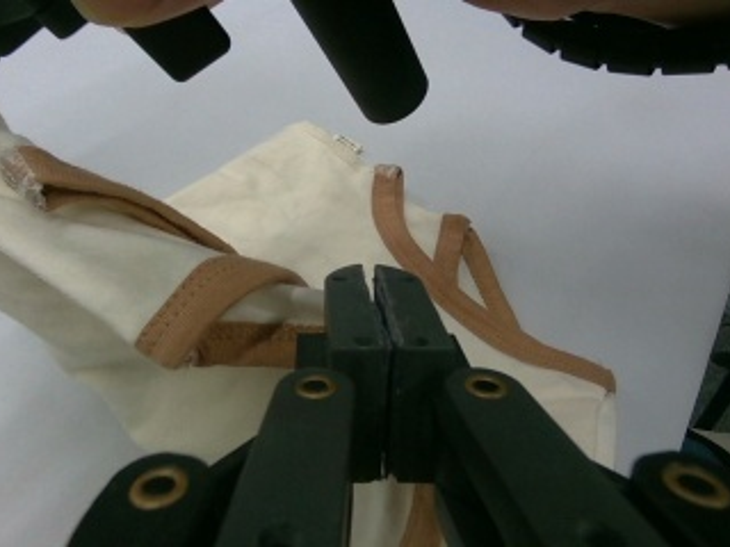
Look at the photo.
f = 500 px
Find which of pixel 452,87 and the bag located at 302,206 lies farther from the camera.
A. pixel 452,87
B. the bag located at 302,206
A
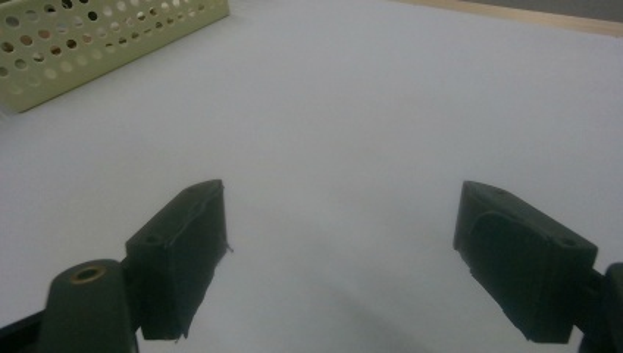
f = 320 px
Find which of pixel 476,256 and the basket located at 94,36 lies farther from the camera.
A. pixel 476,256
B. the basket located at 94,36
B
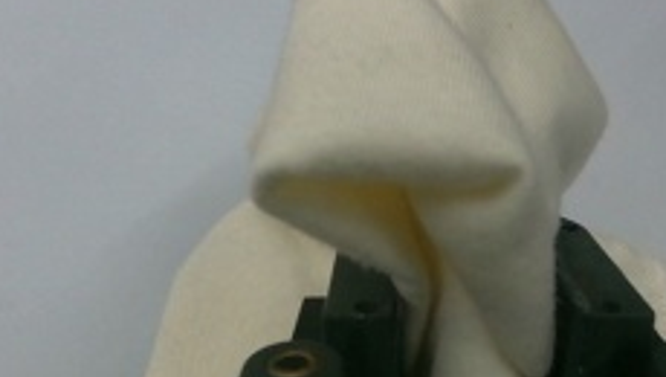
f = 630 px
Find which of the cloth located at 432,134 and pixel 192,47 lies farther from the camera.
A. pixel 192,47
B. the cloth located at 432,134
A
